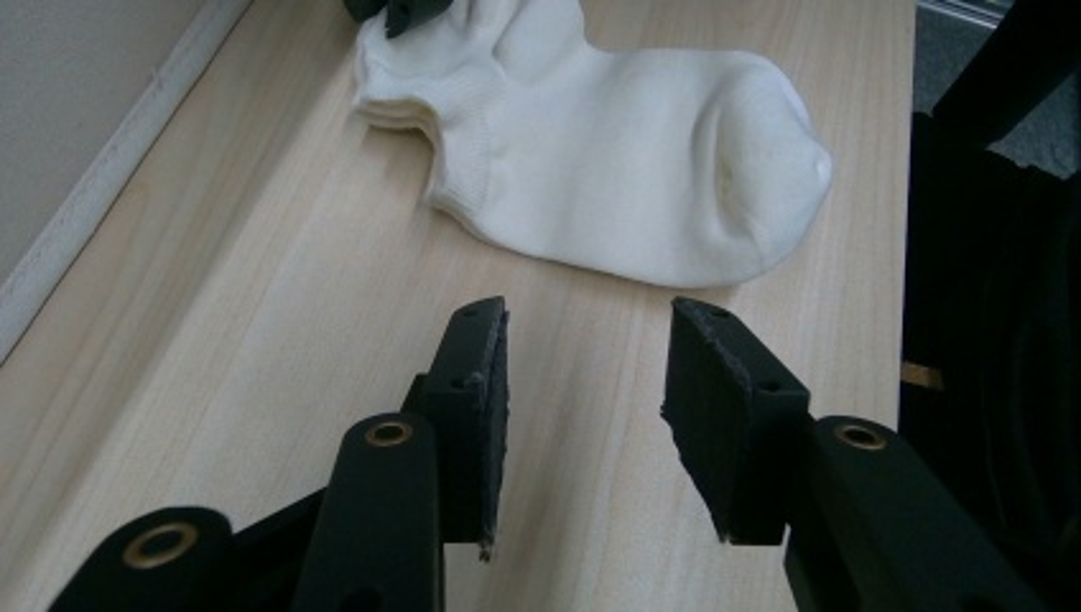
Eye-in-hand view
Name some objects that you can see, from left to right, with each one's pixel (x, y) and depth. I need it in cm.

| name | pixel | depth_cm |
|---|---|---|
| white sock | [661, 167] | 18.4 |
| black fabric | [993, 279] | 25.6 |

